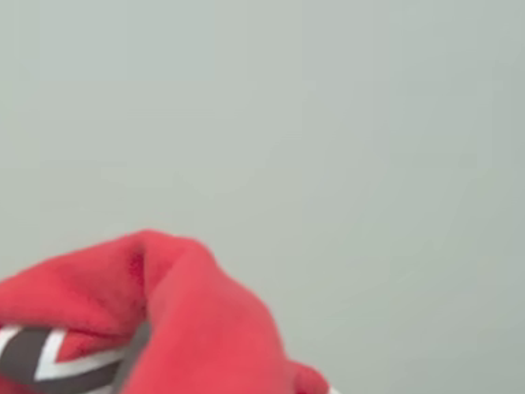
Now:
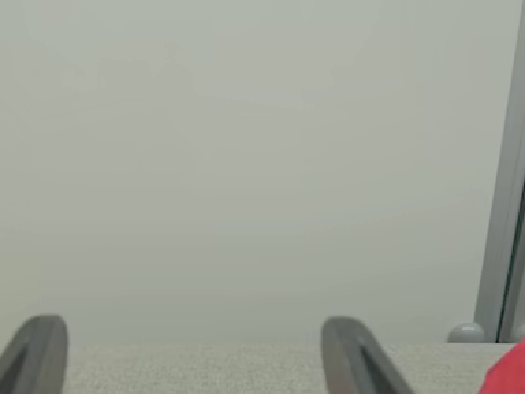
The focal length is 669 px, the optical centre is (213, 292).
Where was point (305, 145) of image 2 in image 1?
[503, 332]
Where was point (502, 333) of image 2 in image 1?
out of view
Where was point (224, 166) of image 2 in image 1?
[397, 371]
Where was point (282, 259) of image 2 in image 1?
out of view
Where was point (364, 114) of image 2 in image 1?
out of view
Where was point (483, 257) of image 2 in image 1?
out of view
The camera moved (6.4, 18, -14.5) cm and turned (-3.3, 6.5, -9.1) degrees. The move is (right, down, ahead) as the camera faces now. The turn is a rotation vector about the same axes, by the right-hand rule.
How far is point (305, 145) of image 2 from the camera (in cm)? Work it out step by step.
Match in image 1: (503, 332)
Lens distortion: small
With the camera's turn undone = (503, 332) rotated by (3.3, -6.5, 9.1) degrees = (410, 330)
Parallax in y = 330 - 145 = 185 px
Pixels from centre = 330 - 292 = 38 px
Depth = (focal length * move down - pixels from centre * move ahead) / parallax = (669 * 18 - 38 * (-14.5)) / 185 = (12042 - (-551)) / 185 = 12593 / 185 = 68.1 cm
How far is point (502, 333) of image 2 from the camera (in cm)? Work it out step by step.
Match in image 1: out of view, so can't triangulate
Estimated depth: about 75.7 cm
